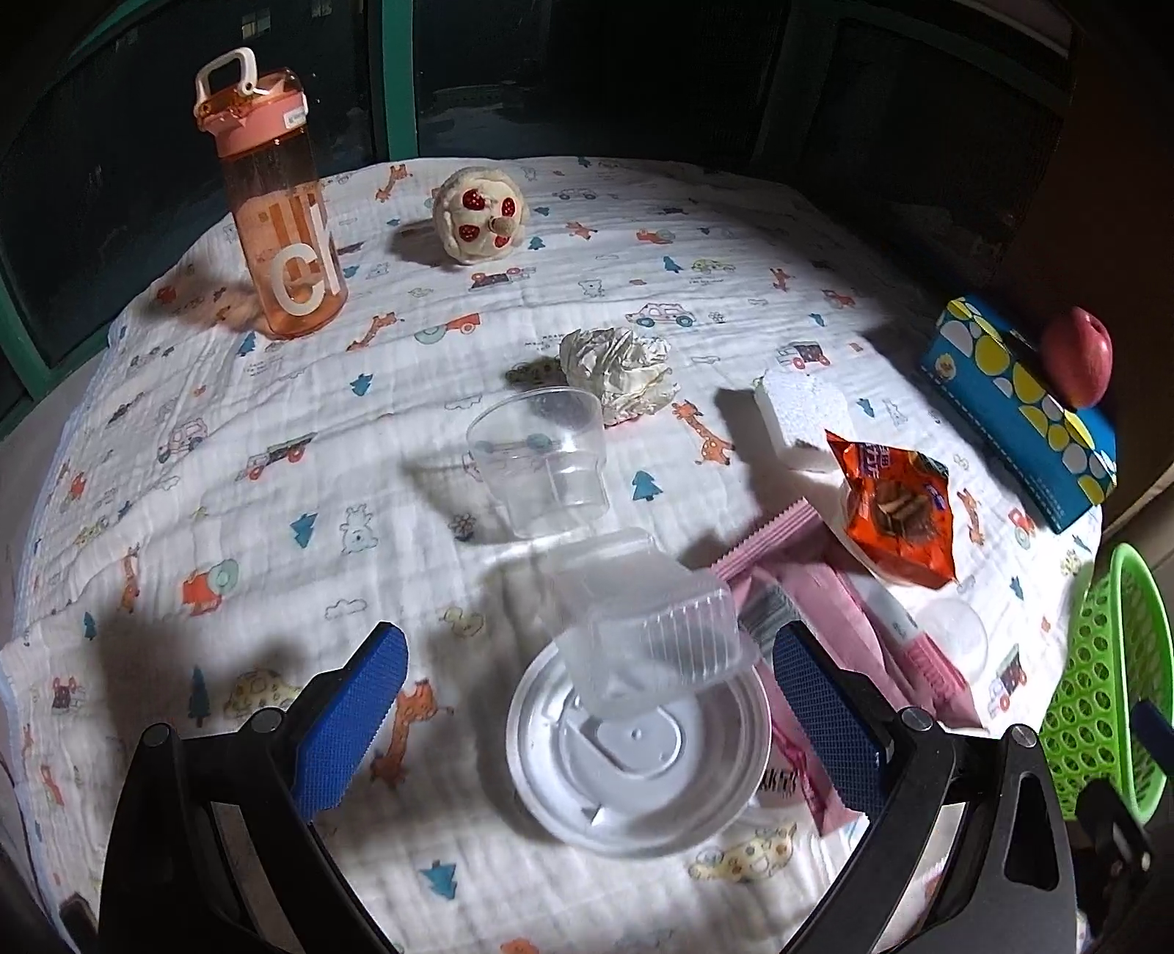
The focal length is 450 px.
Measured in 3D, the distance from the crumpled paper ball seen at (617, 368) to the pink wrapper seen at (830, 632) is 15.5 centimetres.
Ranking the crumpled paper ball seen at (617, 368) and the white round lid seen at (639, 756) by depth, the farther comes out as the crumpled paper ball.
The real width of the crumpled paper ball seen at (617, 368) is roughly 5.5 centimetres.
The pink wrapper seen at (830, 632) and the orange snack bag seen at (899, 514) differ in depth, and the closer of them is the pink wrapper.
